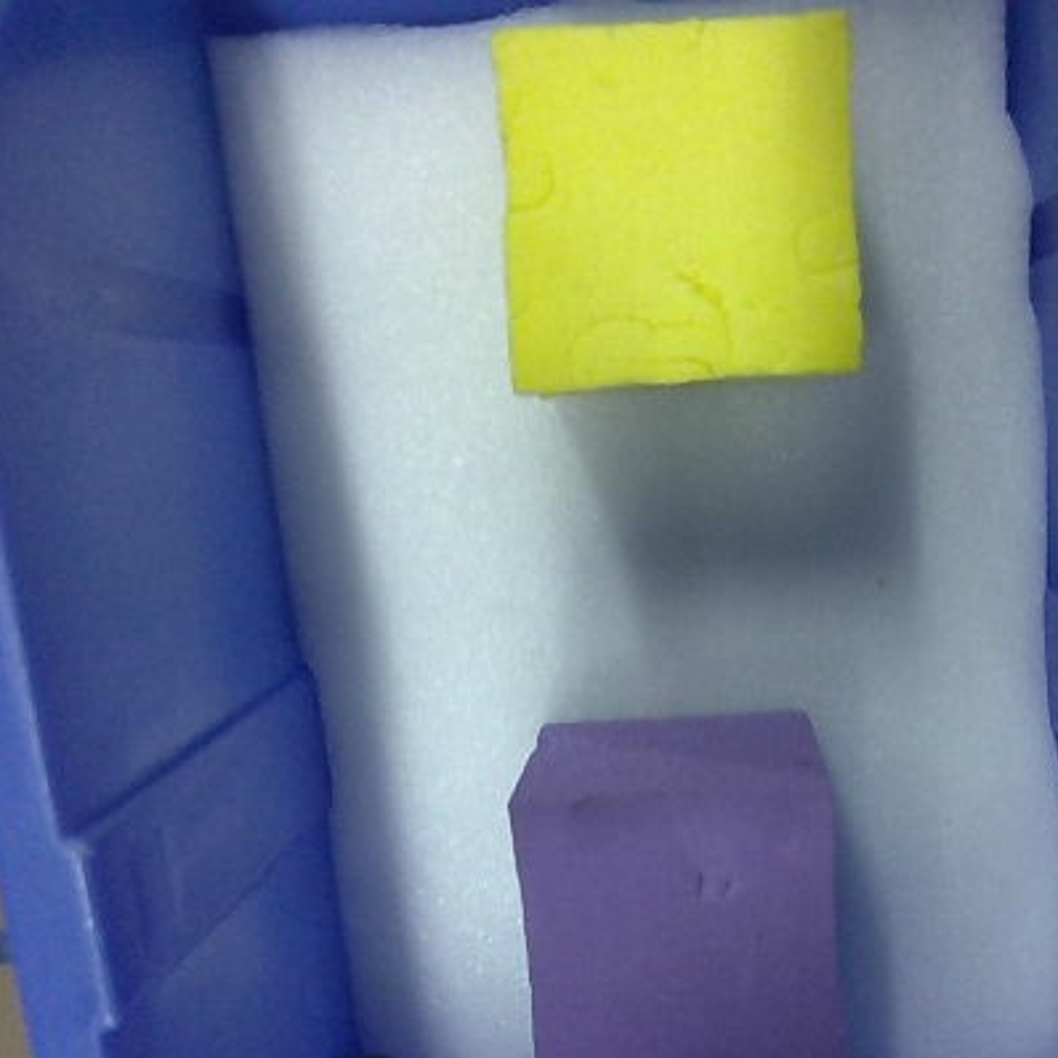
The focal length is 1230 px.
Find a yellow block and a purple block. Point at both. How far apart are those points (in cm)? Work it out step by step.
Yellow block: pixel (676, 195), depth ≈ 20.6 cm
Purple block: pixel (681, 907), depth ≈ 22.4 cm
Difference in the image plane ≈ 12.3 cm
Depth difference = 22.4 - 20.6 = 1.8 cm
Straight-line distance = √(difference in the image plane² + depth difference²) = √(12.3² + 1.8²) = 12.4 cm
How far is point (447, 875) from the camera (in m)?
0.287
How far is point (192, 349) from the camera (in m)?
0.239
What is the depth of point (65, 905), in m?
0.184
